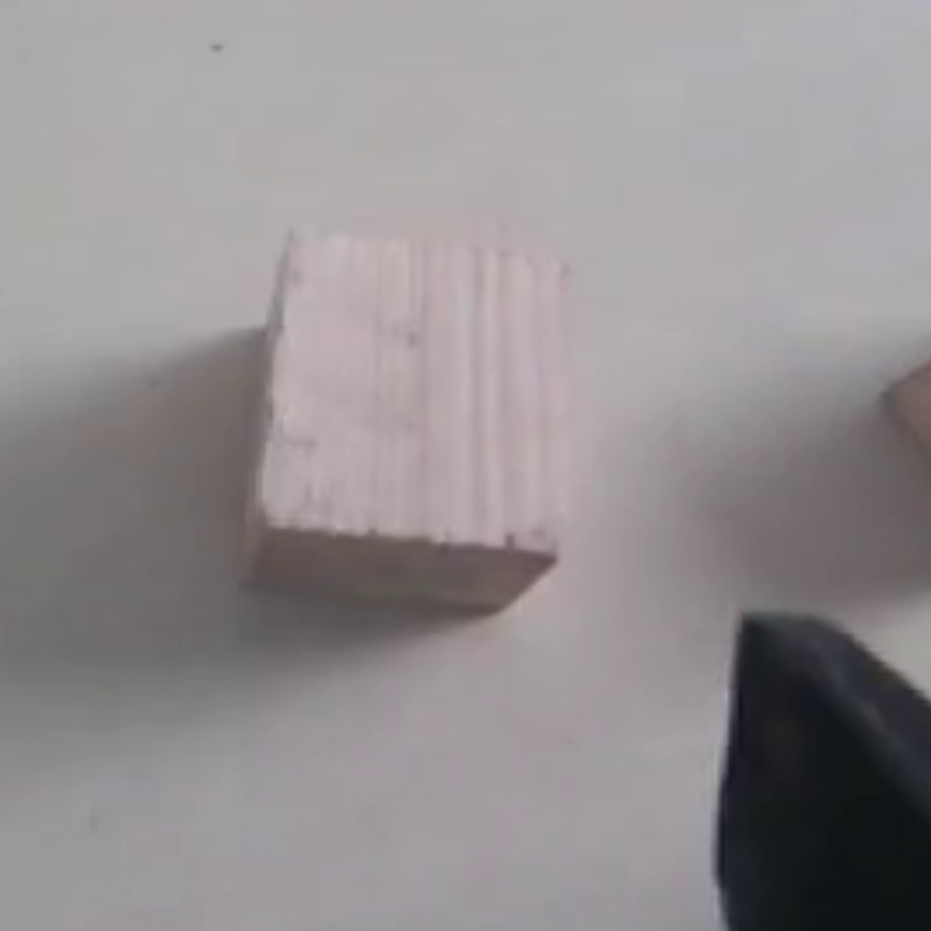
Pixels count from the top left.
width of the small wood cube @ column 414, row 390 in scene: 1.9 inches
